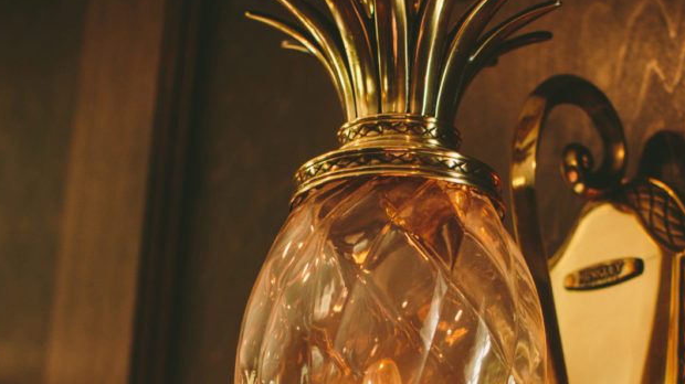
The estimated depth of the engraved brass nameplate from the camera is 0.78 m.
